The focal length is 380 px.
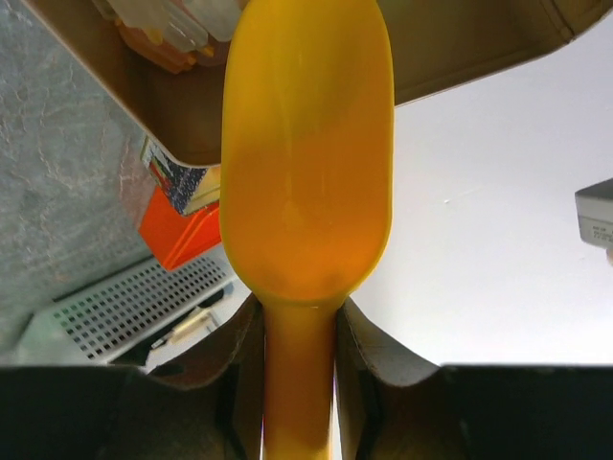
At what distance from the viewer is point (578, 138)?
0.422 m

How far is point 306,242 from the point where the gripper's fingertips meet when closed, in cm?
4.8

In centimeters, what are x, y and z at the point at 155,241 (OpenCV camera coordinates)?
(-16.7, 1.1, 41.8)

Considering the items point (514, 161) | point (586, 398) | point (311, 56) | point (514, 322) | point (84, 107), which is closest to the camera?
point (586, 398)

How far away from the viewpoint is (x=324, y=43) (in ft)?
0.315

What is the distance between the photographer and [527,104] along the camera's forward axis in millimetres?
435

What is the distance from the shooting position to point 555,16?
0.168m

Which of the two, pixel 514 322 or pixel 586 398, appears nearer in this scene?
pixel 586 398

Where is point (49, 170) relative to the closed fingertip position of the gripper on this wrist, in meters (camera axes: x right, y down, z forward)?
(-0.155, -0.058, 0.078)

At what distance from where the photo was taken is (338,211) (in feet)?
0.340

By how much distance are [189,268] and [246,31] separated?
551 millimetres

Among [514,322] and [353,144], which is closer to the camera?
[353,144]

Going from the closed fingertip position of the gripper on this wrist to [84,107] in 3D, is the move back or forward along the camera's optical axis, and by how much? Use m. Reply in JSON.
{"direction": "forward", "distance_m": 0.049}

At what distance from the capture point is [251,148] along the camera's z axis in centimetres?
10.0

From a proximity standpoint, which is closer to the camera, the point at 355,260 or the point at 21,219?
the point at 355,260

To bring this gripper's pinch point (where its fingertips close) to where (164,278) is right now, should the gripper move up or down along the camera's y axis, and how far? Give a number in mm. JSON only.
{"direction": "down", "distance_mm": 52}

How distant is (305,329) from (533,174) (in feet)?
1.498

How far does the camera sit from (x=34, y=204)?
25.0cm

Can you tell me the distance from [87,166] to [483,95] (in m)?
0.435

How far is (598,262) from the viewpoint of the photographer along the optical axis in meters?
0.455

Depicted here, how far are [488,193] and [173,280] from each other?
18.49 inches

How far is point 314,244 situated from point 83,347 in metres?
0.459

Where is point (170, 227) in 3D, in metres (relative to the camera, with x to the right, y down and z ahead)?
(-0.135, -0.003, 0.377)

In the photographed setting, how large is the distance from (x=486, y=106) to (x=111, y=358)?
21.79 inches

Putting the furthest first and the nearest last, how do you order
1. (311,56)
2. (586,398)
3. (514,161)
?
(514,161) > (311,56) > (586,398)

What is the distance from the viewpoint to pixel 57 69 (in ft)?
0.541

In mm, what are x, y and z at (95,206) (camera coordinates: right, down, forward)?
(-176, -21, 312)
